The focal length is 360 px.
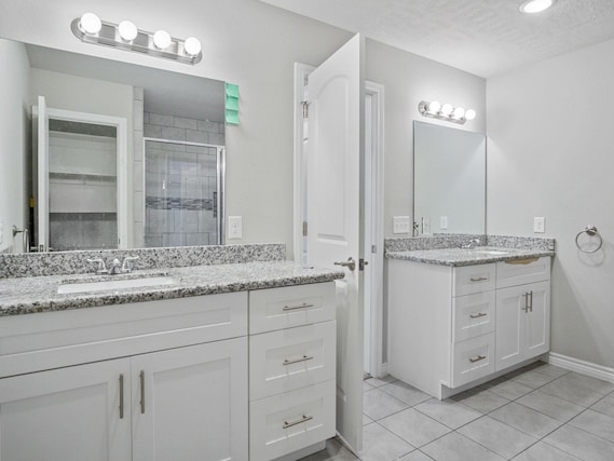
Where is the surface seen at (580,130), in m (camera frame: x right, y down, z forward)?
(2.00, -0.74, 2.68)

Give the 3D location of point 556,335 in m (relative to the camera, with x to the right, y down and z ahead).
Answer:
(1.94, 0.81, 2.84)

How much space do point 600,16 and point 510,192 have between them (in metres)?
1.30

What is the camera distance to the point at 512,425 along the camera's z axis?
6.50ft

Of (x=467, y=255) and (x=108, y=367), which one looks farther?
(x=467, y=255)

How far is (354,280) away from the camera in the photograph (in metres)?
1.72

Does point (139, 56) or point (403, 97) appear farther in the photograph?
point (403, 97)

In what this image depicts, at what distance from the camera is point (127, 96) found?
174 cm

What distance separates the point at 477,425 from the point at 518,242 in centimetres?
166

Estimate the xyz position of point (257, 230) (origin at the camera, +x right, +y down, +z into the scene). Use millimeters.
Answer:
(-286, 0, 2063)

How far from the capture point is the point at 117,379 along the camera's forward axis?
1.21 metres

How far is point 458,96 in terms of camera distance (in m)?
3.06

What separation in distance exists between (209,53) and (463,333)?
219cm

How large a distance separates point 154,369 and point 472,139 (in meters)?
3.01

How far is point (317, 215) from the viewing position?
2048 mm

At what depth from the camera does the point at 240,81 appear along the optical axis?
2001mm

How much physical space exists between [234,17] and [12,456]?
212 cm

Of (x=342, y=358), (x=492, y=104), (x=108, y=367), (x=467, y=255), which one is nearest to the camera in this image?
(x=108, y=367)

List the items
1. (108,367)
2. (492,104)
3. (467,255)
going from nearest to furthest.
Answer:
(108,367) → (467,255) → (492,104)

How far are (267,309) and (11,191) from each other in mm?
1199

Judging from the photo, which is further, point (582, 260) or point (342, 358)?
point (582, 260)

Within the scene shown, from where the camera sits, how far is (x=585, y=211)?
266 cm

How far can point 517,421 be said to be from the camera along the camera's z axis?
6.64 ft
